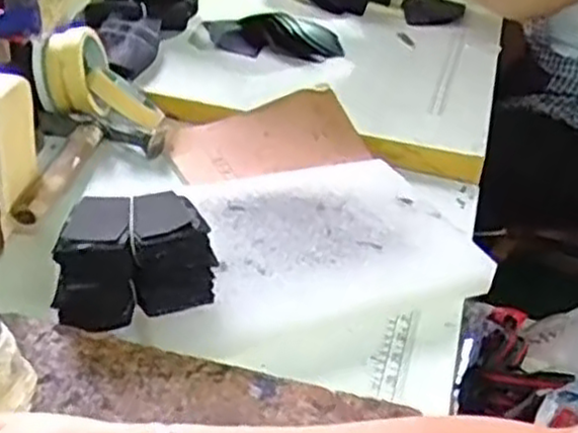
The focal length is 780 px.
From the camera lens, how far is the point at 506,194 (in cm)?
134.0

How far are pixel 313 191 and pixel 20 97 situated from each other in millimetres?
267

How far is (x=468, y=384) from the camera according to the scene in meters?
0.902

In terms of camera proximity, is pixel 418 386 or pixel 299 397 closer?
pixel 299 397

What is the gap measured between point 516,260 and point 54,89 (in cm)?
111.6

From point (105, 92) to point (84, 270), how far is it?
1.022 ft

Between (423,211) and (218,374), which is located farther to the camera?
(423,211)

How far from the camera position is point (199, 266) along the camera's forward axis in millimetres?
548

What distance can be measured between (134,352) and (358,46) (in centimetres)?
64.9

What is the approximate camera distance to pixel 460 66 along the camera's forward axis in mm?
1010

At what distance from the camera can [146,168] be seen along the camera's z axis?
77.7 cm

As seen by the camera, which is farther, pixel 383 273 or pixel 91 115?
pixel 91 115

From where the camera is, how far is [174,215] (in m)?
0.555

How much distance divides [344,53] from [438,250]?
444 millimetres

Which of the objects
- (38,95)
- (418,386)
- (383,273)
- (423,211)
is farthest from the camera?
(38,95)

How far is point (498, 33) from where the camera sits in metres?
1.123

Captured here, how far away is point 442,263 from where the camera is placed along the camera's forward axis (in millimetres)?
658

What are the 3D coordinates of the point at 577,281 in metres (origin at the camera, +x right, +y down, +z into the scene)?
(0.612, 0.139, 1.639)

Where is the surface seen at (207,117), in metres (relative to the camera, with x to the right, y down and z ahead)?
(-0.090, -0.108, 0.852)

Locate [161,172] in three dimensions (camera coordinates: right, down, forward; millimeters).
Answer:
(-126, -44, 775)

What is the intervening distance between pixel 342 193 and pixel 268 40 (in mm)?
358

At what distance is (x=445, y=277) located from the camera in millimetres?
650

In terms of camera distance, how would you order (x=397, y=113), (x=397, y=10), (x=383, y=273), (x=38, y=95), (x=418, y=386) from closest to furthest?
(x=418, y=386) → (x=383, y=273) → (x=38, y=95) → (x=397, y=113) → (x=397, y=10)
